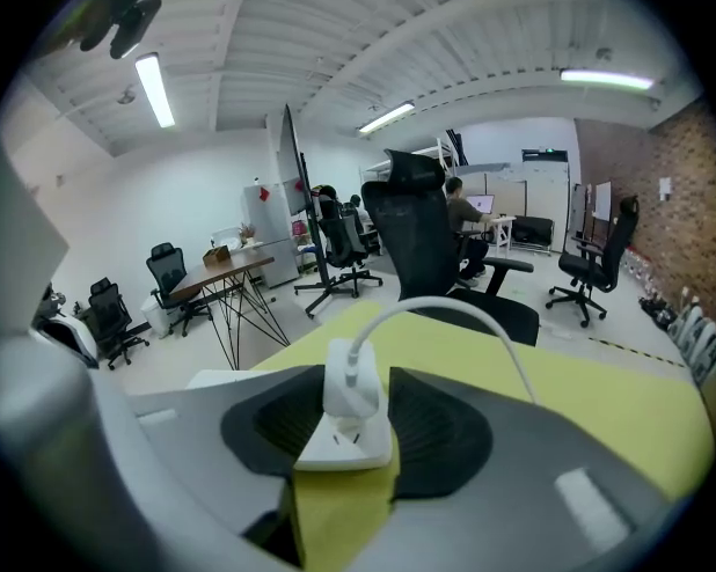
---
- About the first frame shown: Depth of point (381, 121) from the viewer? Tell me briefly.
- The depth is 226 centimetres.
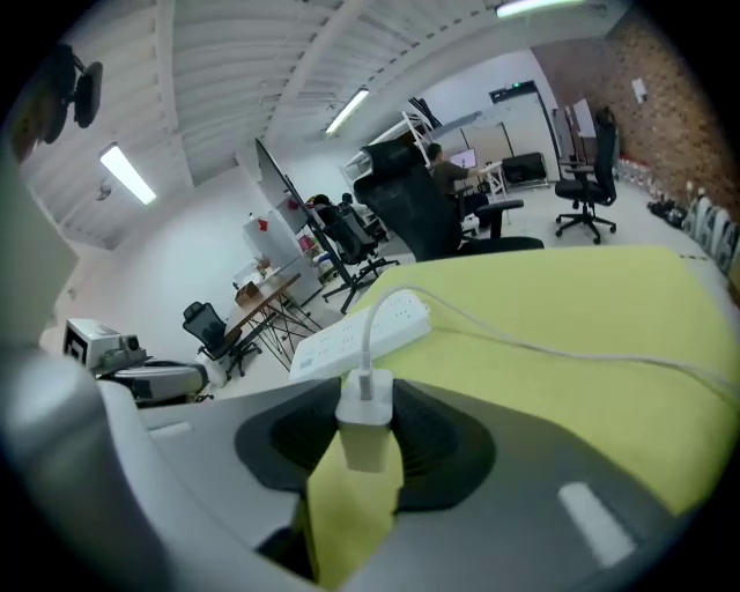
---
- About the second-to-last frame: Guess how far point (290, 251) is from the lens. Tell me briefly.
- Maybe 258 centimetres.
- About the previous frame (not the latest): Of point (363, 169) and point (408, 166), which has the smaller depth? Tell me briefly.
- Point (408, 166).
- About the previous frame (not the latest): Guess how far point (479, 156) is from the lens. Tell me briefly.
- 359 centimetres.
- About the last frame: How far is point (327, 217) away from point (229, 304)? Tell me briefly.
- Just about 216 centimetres.
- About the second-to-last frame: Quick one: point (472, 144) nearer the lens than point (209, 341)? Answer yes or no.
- No
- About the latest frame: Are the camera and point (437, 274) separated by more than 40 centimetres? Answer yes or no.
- No
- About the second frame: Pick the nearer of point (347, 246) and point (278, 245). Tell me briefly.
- Looks like point (347, 246).
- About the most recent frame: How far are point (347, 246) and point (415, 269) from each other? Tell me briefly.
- Roughly 161 centimetres in a straight line.
